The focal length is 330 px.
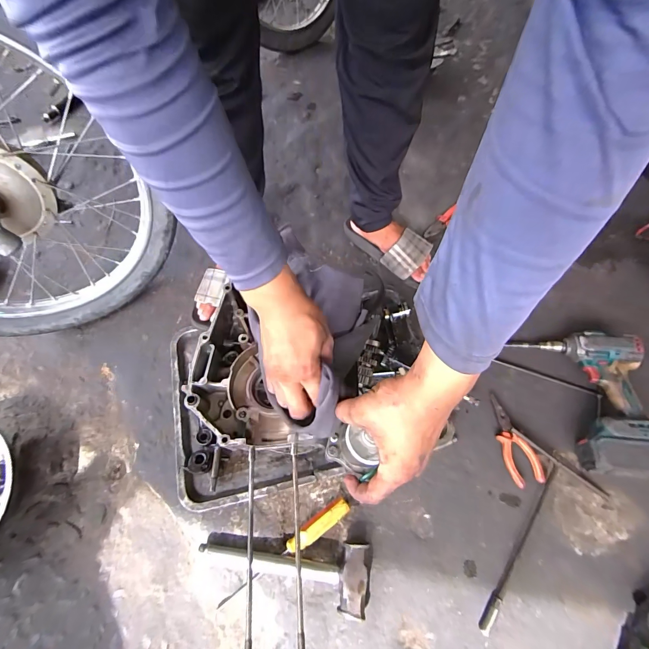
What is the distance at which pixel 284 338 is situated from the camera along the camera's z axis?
1.105 feet

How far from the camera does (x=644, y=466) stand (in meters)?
0.523

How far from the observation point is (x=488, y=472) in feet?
1.944

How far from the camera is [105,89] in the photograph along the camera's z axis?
206 millimetres

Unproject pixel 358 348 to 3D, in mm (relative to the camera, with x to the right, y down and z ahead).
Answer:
(43, 31, 420)

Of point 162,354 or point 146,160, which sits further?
point 162,354

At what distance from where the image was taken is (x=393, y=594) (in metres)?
0.510

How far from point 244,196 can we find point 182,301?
0.518 m

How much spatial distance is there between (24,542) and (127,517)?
0.550ft

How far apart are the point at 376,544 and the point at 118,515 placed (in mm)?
441

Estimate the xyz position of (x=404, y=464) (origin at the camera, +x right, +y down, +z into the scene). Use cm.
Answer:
(6.9, 12.1, 28.6)

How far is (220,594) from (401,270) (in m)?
0.679

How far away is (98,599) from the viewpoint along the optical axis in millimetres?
519

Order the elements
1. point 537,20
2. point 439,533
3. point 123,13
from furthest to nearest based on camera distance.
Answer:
point 439,533, point 123,13, point 537,20

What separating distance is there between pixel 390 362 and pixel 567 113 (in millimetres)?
517

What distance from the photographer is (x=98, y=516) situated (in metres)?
0.568

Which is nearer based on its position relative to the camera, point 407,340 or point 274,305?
point 274,305

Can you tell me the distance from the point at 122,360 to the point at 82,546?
323mm

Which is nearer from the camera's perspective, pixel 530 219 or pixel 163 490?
pixel 530 219

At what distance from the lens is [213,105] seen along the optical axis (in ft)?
0.824

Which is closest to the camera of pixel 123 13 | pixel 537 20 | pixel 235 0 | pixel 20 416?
pixel 537 20

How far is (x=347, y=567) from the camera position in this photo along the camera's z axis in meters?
0.497

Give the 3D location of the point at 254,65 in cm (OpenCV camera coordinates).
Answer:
(-10.3, -38.2, 48.8)
